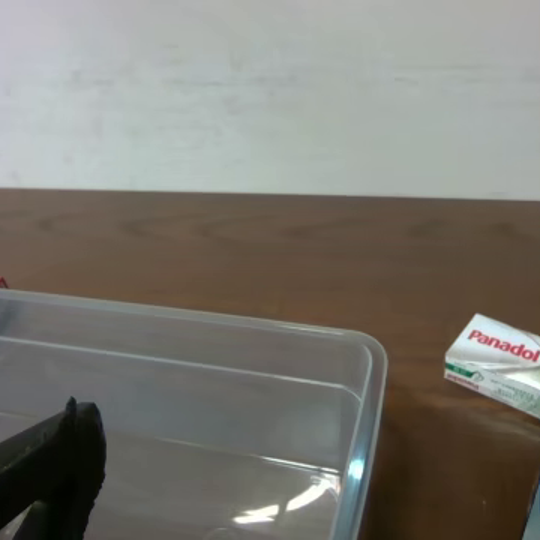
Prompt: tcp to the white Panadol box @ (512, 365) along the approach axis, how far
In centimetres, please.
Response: Roughly 18.9 centimetres.

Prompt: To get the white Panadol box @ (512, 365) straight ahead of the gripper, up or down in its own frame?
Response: It's down.

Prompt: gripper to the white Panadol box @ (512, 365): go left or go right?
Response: Looks like right.

